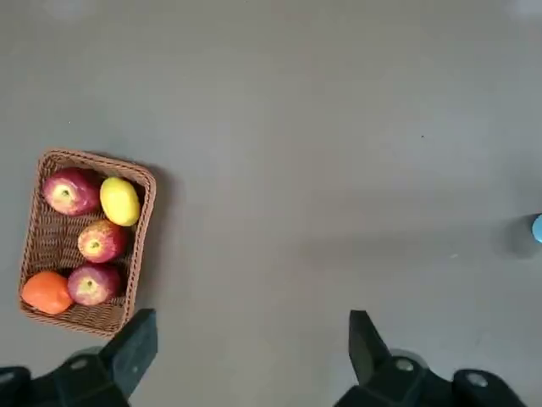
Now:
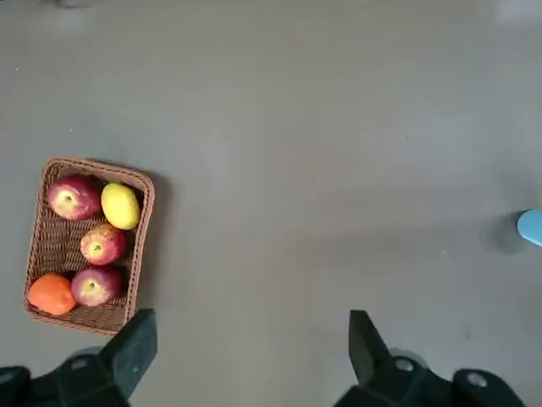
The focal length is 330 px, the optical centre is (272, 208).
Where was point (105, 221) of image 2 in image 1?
[104, 217]
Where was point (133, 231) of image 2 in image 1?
[133, 227]
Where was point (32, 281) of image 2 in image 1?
[27, 278]
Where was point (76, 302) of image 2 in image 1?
[73, 300]
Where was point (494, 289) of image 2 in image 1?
[507, 294]
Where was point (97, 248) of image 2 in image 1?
[95, 244]
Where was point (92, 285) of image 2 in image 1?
[90, 283]
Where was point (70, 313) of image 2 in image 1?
[66, 312]
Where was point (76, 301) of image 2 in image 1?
[73, 300]
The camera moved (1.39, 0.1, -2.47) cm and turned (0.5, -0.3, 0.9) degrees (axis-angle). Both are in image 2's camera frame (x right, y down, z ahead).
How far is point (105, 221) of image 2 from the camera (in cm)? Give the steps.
Same point in image 1: (104, 217)
Lens distortion: small
Without the rotation = (104, 217) rotated by (-0.5, 0.3, -0.9) degrees = (106, 222)
Disparity in x = 106 - 105 = 1 px, too small to triangulate
Depth ≈ 62.0 cm
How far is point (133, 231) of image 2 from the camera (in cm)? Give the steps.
Same point in image 1: (133, 227)
Lens distortion: small
Without the rotation = (133, 227) rotated by (-0.5, 0.3, -0.9) degrees = (135, 232)
Disparity in x = 135 - 133 = 2 px, too small to triangulate
Depth ≈ 61.7 cm
